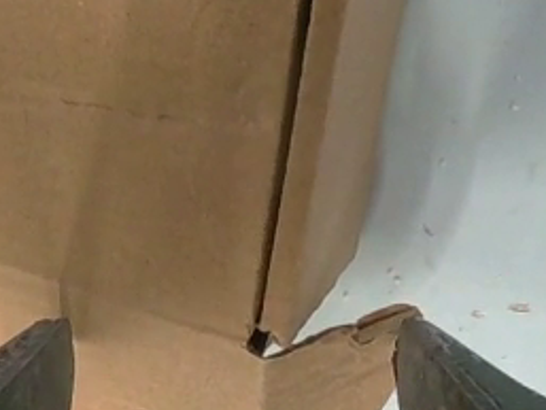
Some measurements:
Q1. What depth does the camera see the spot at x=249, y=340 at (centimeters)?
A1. 14.6cm

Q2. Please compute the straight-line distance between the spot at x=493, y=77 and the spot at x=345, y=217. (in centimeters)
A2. 4.0cm

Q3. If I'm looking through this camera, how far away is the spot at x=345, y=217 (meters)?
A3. 0.162m

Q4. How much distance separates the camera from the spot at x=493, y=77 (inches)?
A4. 6.5in

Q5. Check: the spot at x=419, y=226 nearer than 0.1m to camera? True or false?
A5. False

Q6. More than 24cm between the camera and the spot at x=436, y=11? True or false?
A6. False

